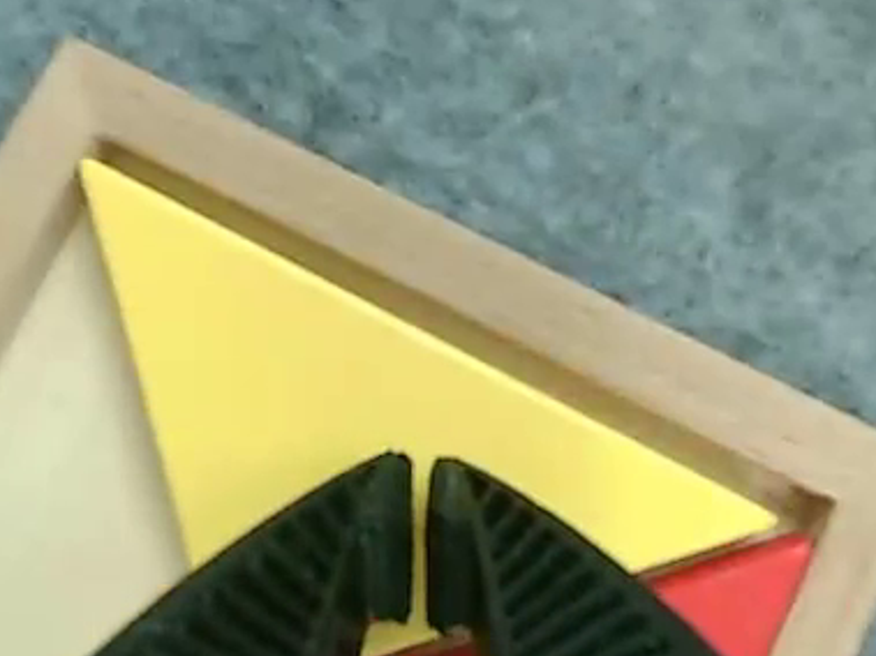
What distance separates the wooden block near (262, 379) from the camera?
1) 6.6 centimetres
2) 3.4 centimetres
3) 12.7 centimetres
3
